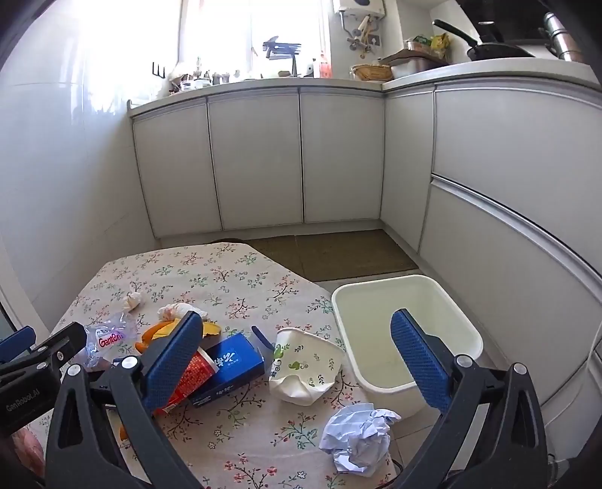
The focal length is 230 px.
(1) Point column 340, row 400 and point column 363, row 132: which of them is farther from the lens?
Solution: point column 363, row 132
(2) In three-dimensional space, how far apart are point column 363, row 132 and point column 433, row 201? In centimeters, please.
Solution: 48.7 cm
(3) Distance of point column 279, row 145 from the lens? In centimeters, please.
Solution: 96.0 cm
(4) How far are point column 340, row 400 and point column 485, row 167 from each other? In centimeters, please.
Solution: 62.6 cm
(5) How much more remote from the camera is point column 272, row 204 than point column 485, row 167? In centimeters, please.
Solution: 66.6 cm
